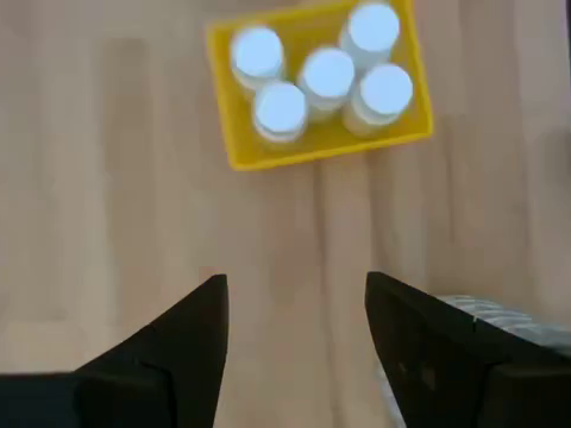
Input: From this vantage point, how far off is the point at <281, 340>? Roughly is fine.
Output: Depth: 33 cm.
Input: Under 10 cm from the camera, the point at <208, 150>?
Output: Nope.
Input: What's the z-distance of the point at <12, 111> from the camera? Roughly is fine.
Output: It's 31 cm away.
